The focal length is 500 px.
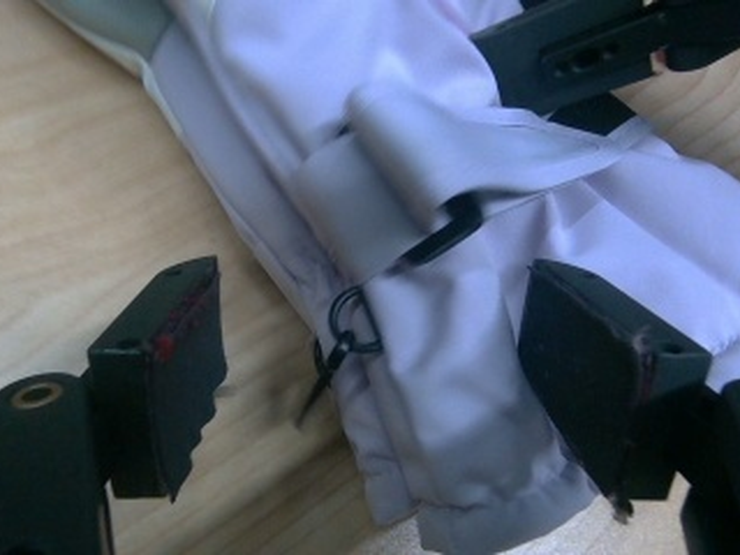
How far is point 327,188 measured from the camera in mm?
87

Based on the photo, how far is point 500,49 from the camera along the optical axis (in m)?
0.103

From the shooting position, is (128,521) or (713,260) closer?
(128,521)

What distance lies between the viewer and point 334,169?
86mm

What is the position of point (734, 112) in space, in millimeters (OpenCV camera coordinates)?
(170, -77, 249)

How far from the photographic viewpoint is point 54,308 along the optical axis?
4.59 inches

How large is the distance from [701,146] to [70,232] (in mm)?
248

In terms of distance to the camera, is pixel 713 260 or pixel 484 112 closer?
pixel 484 112

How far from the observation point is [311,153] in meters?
0.090

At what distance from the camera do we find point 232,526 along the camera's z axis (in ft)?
0.347

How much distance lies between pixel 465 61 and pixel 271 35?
0.130 ft

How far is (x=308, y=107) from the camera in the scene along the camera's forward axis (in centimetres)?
9.4

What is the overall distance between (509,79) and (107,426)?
0.323 feet

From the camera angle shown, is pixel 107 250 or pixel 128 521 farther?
pixel 107 250

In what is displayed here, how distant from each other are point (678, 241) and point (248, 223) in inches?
4.24

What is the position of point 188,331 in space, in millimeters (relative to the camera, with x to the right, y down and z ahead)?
(-28, 8, 76)

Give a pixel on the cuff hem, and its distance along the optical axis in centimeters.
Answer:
[500, 516], 8.6 centimeters

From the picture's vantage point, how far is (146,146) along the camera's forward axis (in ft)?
0.485
